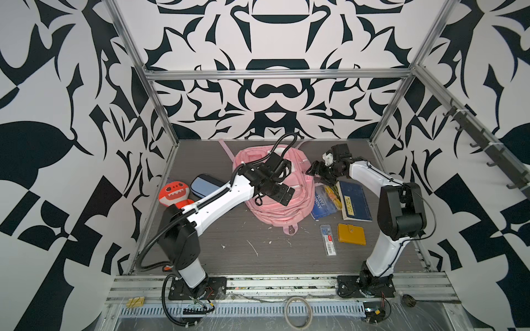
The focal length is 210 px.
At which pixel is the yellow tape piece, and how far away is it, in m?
(135, 301), 0.714 m
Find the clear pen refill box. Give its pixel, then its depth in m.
(328, 238), 0.855 m
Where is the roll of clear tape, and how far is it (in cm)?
(308, 324), 67.6 cm
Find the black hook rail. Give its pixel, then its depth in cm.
(466, 121), 66.4 cm
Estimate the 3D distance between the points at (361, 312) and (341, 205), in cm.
39.3
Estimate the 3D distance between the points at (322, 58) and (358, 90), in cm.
26.0
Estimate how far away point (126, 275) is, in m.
0.829
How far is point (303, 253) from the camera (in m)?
0.835
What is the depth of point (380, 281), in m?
0.654
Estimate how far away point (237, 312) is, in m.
0.711
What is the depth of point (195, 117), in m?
1.170
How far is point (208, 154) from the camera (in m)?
1.212
